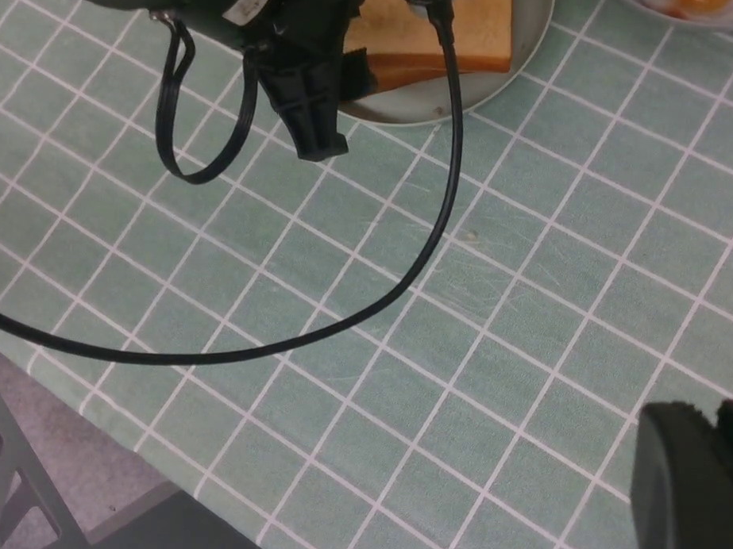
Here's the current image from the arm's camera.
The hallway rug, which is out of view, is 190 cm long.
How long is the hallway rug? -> The hallway rug is 190 cm long.
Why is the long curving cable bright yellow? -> The long curving cable is actually black, not yellow.
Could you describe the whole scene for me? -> A green surface with a grid of pale lines fills most of the view, with a plate holding something brown and bread-like at the top. Black equipment with a strap and a long curving black cable reaches over it, and another dark part shows at the lower right. Part of a grey object and the floor can be seen at the lower left.
Quick sanity check: the tablecloth @ (526, 301) more than 22 inches out from the camera? Write 1 for yes and 0 for no. -> 0
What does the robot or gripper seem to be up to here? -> Possibly handling food on a plate
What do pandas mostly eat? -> Pandas mostly eat bamboo.
